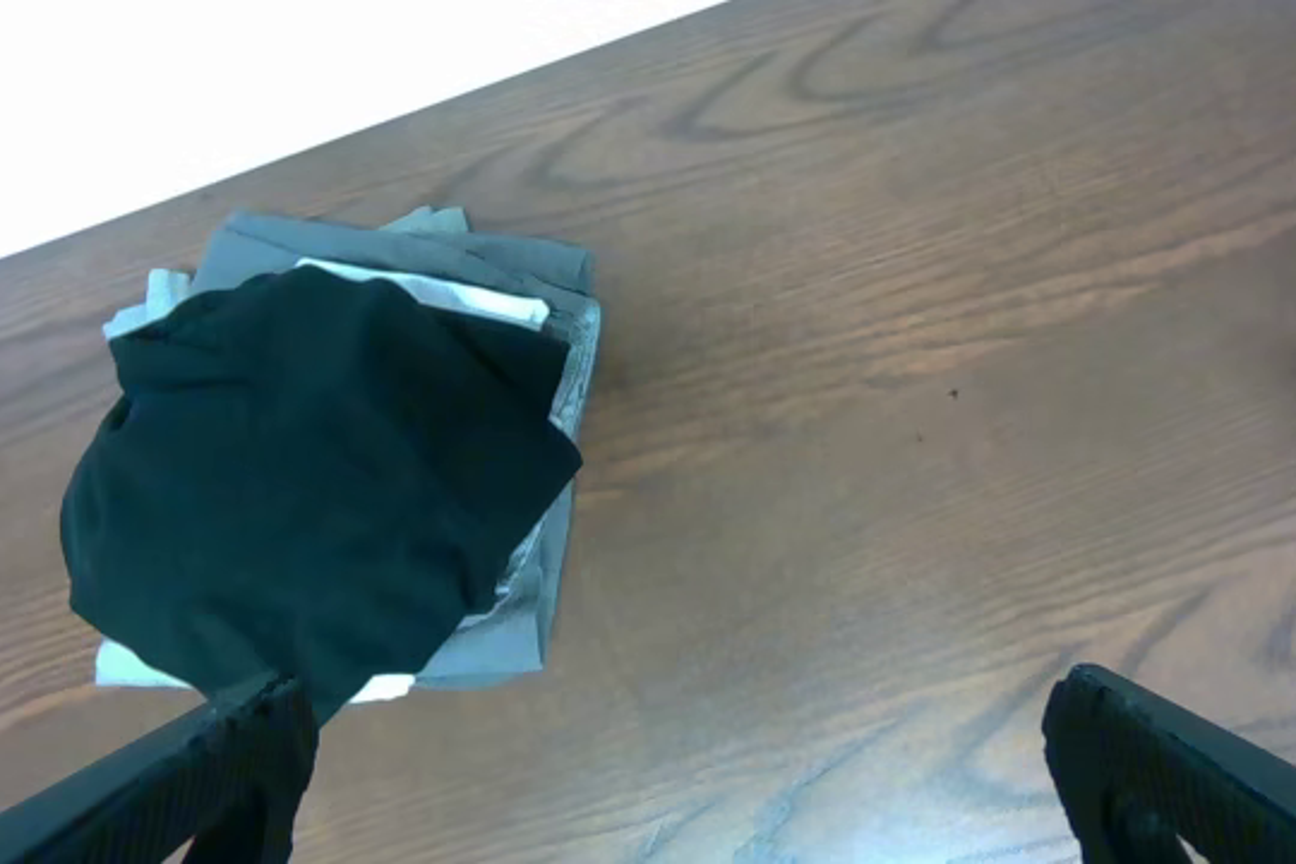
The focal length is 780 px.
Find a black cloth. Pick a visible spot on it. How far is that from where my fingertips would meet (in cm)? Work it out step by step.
Where the fingertips would meet: at (674, 708), depth ~ 9.5 cm
Black cloth: at (327, 464), depth ~ 32.5 cm
Forward = object depth - fingertip depth = 32.5 - 9.5 = 23.0 cm
Right of the fingertips ~ -14.7 cm
Down from the fingertips ~ -2.0 cm
Distance = sqrt(forward**2 + right**2 + down**2) = sqrt(23.0**2 + (-14.7)**2 + (-2.0)**2) = 27.4 cm
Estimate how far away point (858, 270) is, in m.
0.527
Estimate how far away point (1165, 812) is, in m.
0.075
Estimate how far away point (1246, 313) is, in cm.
49.5
